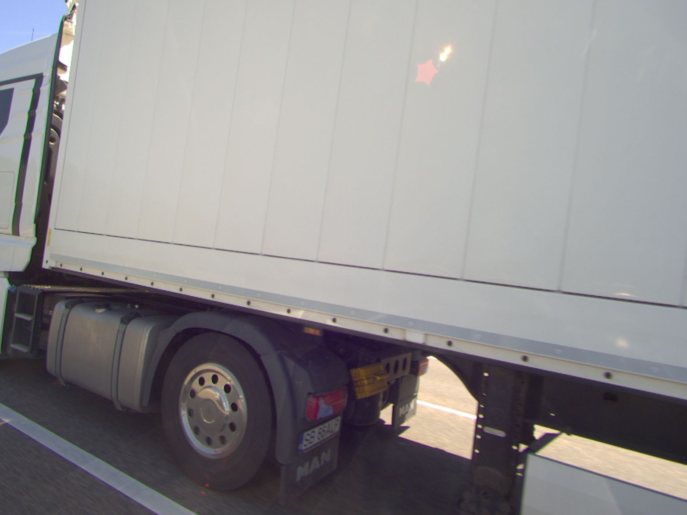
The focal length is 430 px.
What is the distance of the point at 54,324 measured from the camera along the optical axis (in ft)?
11.9

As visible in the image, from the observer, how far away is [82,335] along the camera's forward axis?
345cm

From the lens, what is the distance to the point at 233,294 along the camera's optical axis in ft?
8.73

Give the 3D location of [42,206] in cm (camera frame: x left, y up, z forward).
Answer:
(280, 46, 388)

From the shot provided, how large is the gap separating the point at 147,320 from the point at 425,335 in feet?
7.63

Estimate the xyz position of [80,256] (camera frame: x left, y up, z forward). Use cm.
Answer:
(228, 1, 362)

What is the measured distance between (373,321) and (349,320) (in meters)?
0.14

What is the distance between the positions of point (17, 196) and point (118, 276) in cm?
190

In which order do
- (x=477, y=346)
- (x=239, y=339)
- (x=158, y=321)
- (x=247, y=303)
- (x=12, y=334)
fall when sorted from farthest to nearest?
(x=12, y=334), (x=158, y=321), (x=239, y=339), (x=247, y=303), (x=477, y=346)

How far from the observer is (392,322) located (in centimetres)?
212

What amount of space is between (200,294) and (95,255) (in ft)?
4.46

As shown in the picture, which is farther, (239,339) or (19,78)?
(19,78)

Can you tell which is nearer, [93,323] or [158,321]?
[158,321]

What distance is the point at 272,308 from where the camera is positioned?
2497 mm

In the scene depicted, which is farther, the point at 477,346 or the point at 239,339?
the point at 239,339

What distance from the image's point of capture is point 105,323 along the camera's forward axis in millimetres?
3384

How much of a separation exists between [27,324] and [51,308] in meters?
0.55

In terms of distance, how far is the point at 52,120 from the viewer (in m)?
3.95

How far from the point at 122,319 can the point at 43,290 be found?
0.98m

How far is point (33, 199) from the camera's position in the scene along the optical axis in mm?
3958

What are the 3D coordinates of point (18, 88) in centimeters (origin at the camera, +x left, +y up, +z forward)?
(342, 171, 441)

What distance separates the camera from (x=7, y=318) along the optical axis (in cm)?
411

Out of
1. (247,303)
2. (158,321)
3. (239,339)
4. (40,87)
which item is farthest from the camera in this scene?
(40,87)
